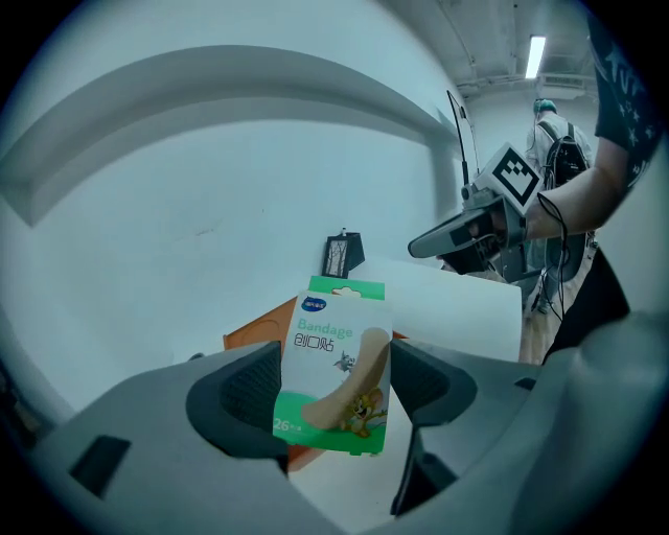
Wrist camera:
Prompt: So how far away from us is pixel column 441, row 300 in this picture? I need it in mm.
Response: roughly 349 mm

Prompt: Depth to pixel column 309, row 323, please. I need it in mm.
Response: roughly 100 mm

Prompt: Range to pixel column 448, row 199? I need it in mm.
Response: roughly 1528 mm

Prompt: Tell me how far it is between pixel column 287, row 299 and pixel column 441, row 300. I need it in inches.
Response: roughly 19.6 in

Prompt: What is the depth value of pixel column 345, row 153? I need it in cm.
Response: roughly 62.0 cm

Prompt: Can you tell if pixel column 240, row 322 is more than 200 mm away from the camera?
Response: yes

